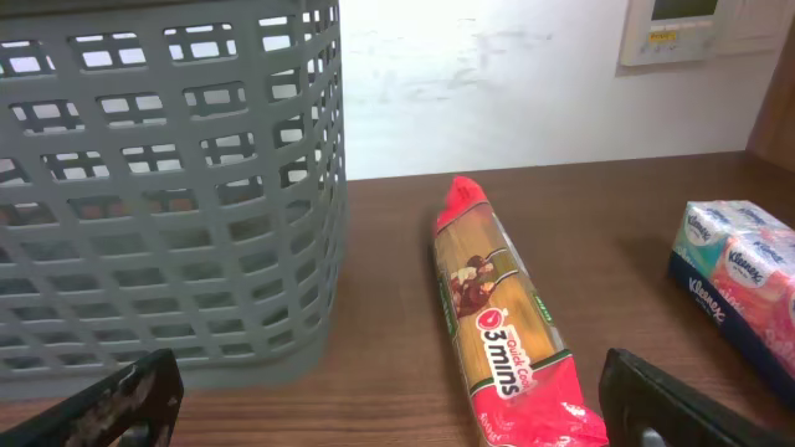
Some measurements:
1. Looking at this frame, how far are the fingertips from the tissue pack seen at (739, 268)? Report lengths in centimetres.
Close to 31.4 centimetres.
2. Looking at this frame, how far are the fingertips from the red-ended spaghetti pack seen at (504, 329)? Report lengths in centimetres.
Close to 19.6 centimetres.
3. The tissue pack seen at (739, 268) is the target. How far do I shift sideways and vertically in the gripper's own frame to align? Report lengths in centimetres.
The sideways and vertical offset from the gripper's axis to the tissue pack seen at (739, 268) is 24.7 centimetres to the right and 7.8 centimetres down.
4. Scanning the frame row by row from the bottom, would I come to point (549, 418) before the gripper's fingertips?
Yes.
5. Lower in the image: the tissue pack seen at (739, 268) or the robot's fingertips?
In the image, the robot's fingertips appear lower than the tissue pack seen at (739, 268).
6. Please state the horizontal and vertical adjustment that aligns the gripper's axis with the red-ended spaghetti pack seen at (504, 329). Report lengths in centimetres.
The gripper should go 7.4 centimetres to the right and 10.8 centimetres down.
